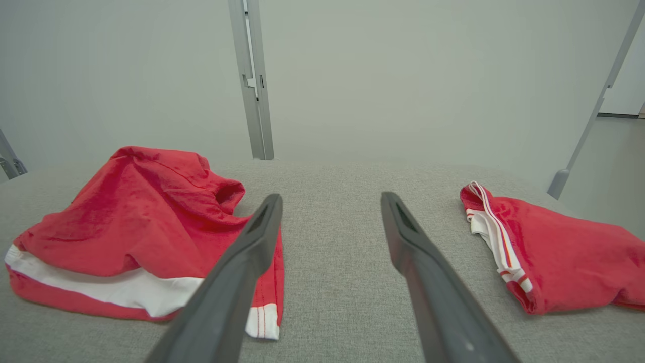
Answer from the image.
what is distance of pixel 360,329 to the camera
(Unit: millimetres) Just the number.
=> 207
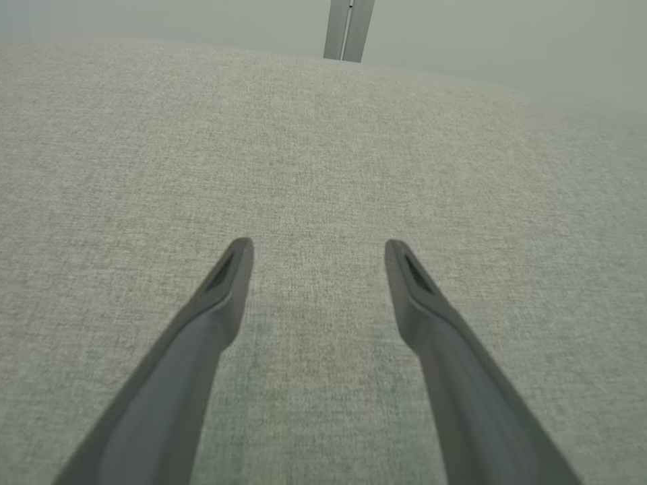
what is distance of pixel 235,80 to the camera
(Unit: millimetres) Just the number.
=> 250
